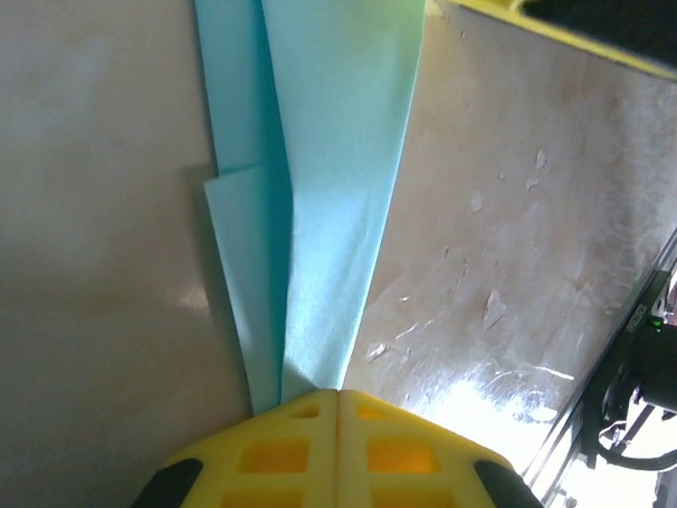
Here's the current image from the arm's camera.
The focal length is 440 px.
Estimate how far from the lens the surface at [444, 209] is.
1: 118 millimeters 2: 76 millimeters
1
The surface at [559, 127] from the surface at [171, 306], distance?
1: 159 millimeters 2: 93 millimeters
1
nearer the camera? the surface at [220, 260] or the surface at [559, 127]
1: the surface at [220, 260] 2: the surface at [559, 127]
1
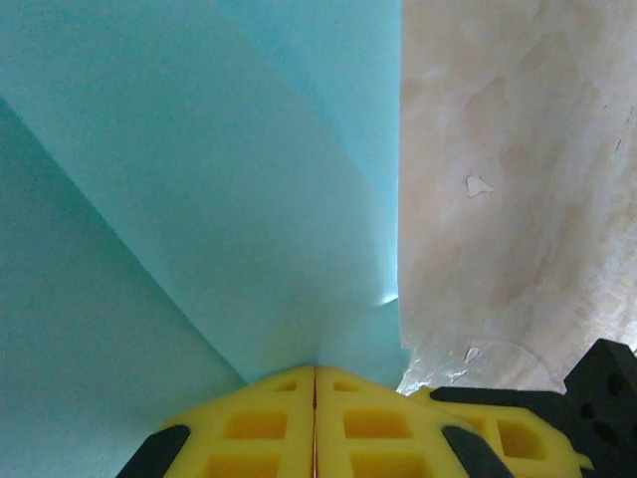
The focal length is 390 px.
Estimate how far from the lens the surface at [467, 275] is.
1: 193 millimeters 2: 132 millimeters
2
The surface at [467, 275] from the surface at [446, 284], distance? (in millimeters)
12 millimeters
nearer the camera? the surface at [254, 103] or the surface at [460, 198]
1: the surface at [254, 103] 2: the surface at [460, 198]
1
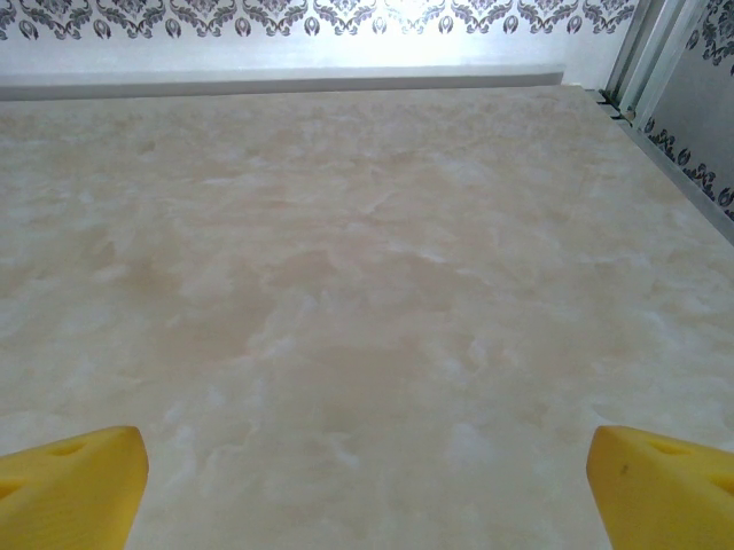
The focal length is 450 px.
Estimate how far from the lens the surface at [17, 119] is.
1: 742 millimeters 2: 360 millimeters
2
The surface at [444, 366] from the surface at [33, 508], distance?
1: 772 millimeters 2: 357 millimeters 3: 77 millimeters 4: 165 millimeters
4
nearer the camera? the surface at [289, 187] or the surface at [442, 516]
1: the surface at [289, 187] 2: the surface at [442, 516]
2
